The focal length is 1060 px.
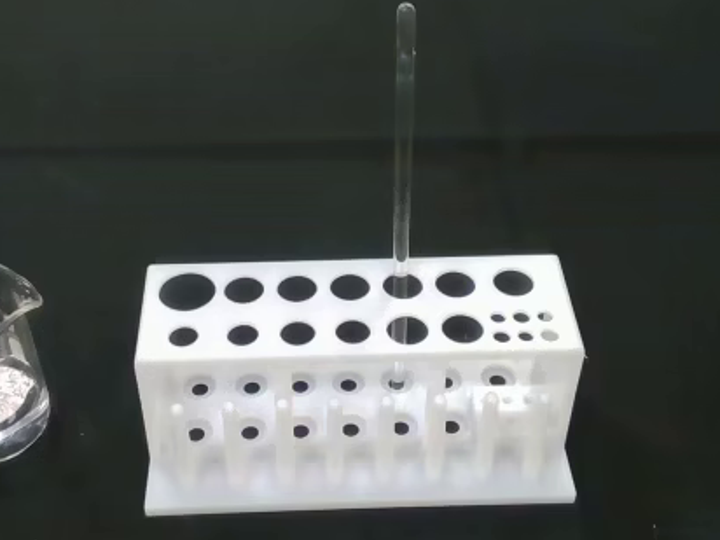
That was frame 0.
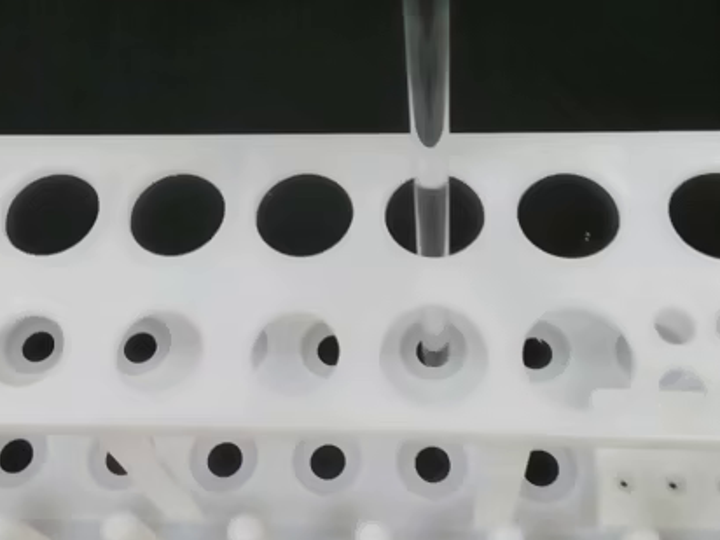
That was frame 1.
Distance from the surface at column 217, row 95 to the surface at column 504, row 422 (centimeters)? 18.3 centimeters
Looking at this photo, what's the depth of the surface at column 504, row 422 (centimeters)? 21.1 centimeters
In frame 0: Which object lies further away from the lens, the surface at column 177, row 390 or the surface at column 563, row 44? the surface at column 563, row 44
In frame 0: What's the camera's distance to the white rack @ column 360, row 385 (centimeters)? 57.3 centimeters
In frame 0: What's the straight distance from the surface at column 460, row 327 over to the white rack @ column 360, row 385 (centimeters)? 6.1 centimeters
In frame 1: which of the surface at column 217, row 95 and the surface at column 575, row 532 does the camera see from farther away the surface at column 217, row 95
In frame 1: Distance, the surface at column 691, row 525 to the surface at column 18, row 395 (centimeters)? 16.5 centimeters
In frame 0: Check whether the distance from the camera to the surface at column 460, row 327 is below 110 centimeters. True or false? true
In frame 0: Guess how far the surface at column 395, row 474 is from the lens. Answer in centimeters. 58.9 centimeters
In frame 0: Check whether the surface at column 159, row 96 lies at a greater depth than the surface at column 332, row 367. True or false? true
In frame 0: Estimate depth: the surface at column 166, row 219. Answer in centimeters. 74.0 centimeters
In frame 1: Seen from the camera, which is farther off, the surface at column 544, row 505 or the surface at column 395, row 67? the surface at column 395, row 67
